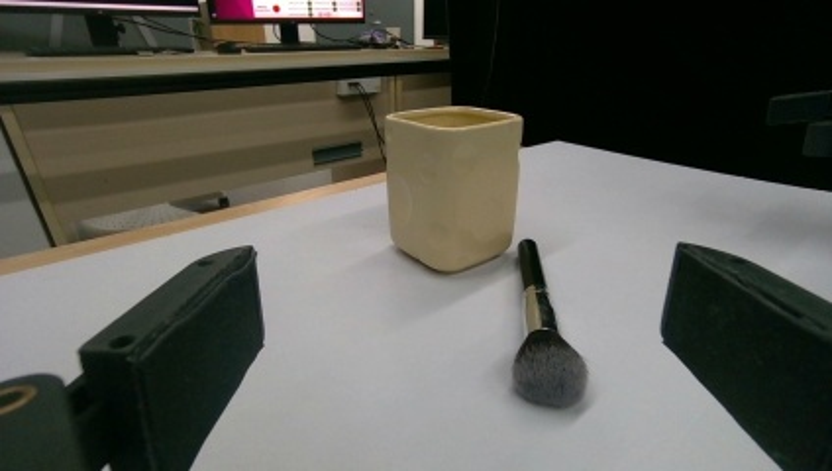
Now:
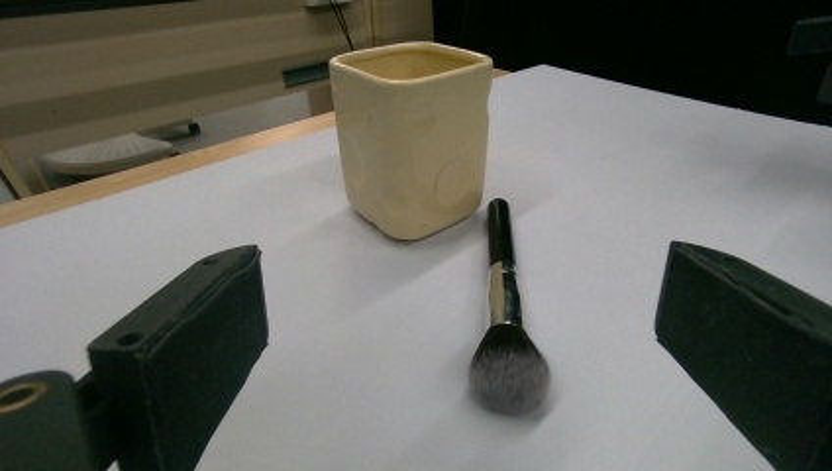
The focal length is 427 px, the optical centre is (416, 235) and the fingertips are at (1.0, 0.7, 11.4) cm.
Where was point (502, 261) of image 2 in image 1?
[534, 285]
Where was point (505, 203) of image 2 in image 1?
[533, 243]
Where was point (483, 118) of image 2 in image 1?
[515, 165]
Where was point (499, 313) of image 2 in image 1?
[536, 322]
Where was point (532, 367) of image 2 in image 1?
[572, 359]
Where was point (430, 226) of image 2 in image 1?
[468, 259]
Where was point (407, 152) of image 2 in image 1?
[451, 188]
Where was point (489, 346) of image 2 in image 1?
[531, 343]
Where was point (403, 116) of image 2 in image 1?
[449, 157]
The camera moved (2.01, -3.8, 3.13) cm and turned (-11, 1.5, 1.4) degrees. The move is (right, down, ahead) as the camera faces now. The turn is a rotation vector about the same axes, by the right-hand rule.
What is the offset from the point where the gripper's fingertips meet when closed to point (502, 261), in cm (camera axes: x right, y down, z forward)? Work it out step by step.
Match in image 1: (534, 285)
Lens distortion: small
With the camera's turn undone = (534, 285) rotated by (11, -1.5, -1.4) degrees = (522, 200)
Shift in y = 200 - 261 = -61 px
Pixels from centre = 200 - 235 = -35 px
Depth = (focal length * move down - pixels from centre * move ahead) / shift = (427 * (-3.8) - (-35) * 3.13) / (-61) = (-1622.6 - (-109.55)) / (-61) = -1513.05 / (-61) = 24.8 cm
Right of the camera = (x - centre x) * depth / focal length = (502 - 416) * 24.8 / 427 = 5.0 cm
Down from the camera = (y - centre y) * depth / focal length = (261 - 235) * 24.8 / 427 = 1.5 cm
Offset = (right, down, depth) - fingertips = (5.0, 1.5, 24.8) - (1.0, 0.7, 11.4) = (4.0, 0.8, 13.4) cm
Would closing now pinch that exact spot? no
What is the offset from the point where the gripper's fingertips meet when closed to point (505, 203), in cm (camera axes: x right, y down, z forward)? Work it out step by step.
Match in image 1: (533, 243)
Lens distortion: small
With the camera's turn undone = (533, 243) rotated by (11, -1.5, -1.4) degrees = (522, 158)
Shift in y = 158 - 203 = -45 px
Pixels from centre = 158 - 235 = -77 px
Depth = (focal length * move down - pixels from centre * move ahead) / shift = (427 * (-3.8) - (-77) * 3.13) / (-45) = (-1622.6 - (-241.01)) / (-45) = -1381.59 / (-45) = 30.7 cm
Right of the camera = (x - centre x) * depth / focal length = (505 - 416) * 30.7 / 427 = 6.4 cm
Down from the camera = (y - centre y) * depth / focal length = (203 - 235) * 30.7 / 427 = -2.3 cm
Offset = (right, down, depth) - fingertips = (6.4, -2.3, 30.7) - (1.0, 0.7, 11.4) = (5.4, -3.0, 19.3) cm
Would closing now pinch that exact spot? no
